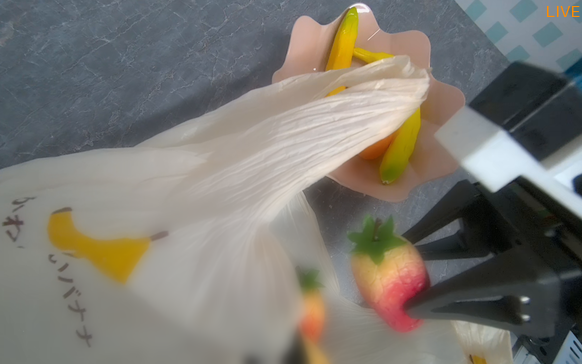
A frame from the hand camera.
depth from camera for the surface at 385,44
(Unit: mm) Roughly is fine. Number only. 365
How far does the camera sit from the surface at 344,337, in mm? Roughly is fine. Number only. 282
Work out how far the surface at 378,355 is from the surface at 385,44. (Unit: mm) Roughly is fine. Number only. 382
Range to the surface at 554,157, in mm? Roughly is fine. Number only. 116
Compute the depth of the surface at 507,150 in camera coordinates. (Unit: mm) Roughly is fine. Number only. 120
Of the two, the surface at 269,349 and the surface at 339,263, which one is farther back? surface at 339,263
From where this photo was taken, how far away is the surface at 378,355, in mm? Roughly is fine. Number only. 286
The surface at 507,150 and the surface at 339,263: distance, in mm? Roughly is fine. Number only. 217
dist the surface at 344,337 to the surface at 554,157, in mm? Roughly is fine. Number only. 249
